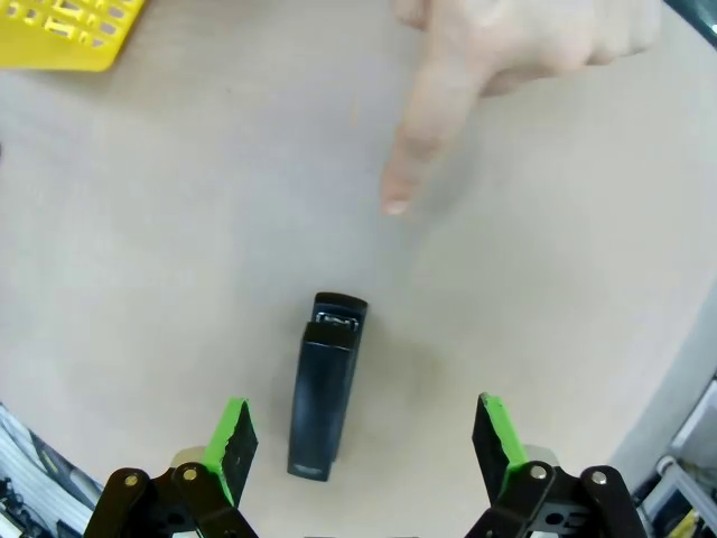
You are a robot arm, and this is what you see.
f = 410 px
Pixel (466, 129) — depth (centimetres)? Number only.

19.6

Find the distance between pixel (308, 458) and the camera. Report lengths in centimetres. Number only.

21.8

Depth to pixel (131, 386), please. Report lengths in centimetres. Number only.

26.6

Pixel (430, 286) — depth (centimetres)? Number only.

21.7

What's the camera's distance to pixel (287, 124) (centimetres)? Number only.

20.0

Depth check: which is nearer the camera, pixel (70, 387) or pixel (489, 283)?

pixel (489, 283)

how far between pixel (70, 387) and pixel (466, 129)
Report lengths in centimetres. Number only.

34.9

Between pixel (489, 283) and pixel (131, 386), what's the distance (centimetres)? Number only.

25.3

